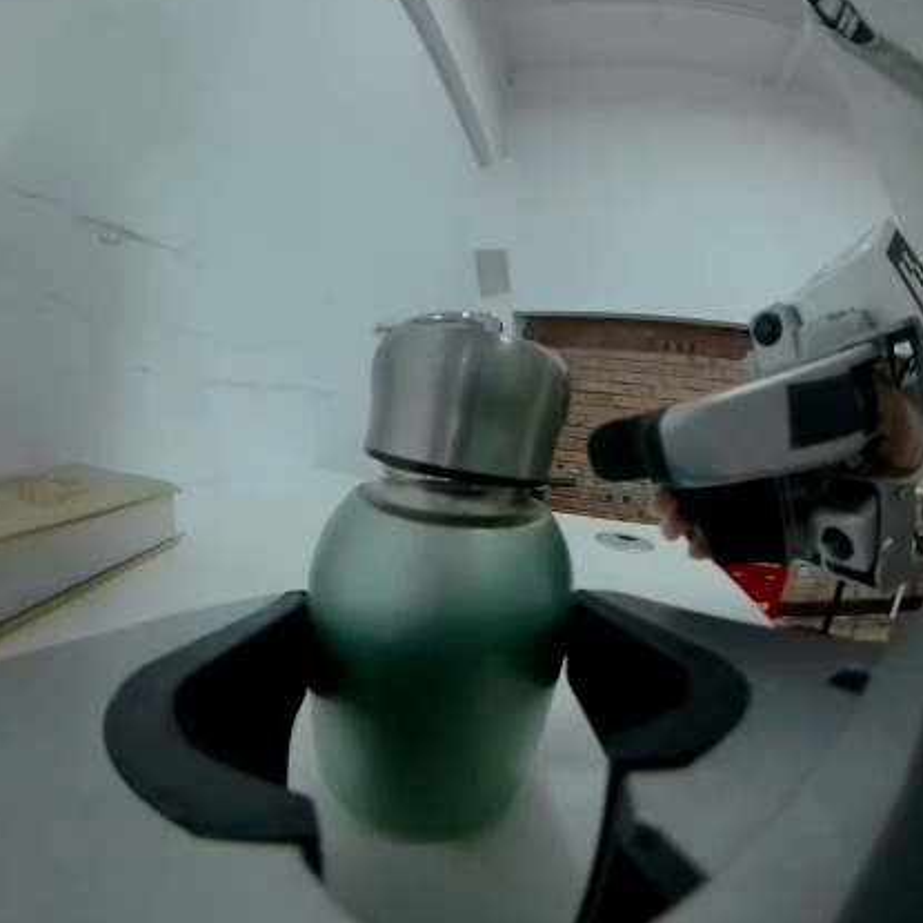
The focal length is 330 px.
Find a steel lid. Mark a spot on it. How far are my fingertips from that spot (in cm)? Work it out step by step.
Where the fingertips would meet: pixel (469, 583), depth ≈ 11.0 cm
Steel lid: pixel (463, 397), depth ≈ 8.4 cm
Forward = object depth − fingertip depth = 8.4 − 11.0 = -2.6 cm
Right of the fingertips ≈ -0.4 cm
Down from the fingertips ≈ -6.2 cm
Straight-line distance = √(forward² + right² + down²) = √((-2.6)² + (-0.4)² + (-6.2)²) = 6.7 cm
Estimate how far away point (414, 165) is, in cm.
84.9
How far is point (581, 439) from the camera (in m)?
1.69
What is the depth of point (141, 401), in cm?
30.3
